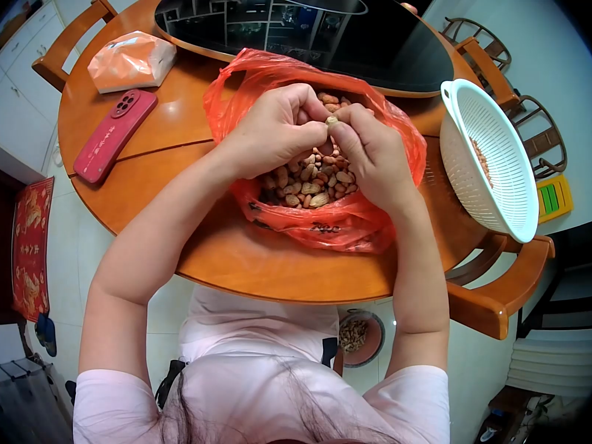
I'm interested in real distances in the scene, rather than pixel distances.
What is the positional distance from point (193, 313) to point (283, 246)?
316 mm

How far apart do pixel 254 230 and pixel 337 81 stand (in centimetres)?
21.4

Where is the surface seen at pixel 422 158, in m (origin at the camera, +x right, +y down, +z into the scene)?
(0.161, -0.080, 0.246)

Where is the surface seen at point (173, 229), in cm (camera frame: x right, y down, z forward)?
(-11.0, 0.7, 18.3)

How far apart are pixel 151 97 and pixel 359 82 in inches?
11.76

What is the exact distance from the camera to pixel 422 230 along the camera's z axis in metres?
0.221

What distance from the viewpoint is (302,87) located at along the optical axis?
18.3 cm

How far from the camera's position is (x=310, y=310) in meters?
0.511

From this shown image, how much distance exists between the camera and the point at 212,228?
25.2 centimetres

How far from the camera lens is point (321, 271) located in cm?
26.9

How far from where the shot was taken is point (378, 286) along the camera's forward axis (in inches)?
10.94

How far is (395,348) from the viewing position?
0.273 m

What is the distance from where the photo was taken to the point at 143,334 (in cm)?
20.3

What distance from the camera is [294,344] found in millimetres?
447

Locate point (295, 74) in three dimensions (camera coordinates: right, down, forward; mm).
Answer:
(2, -190, 248)

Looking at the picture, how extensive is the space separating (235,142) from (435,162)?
35.9 cm

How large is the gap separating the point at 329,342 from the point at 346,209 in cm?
35.8

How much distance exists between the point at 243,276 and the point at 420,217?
0.209 m
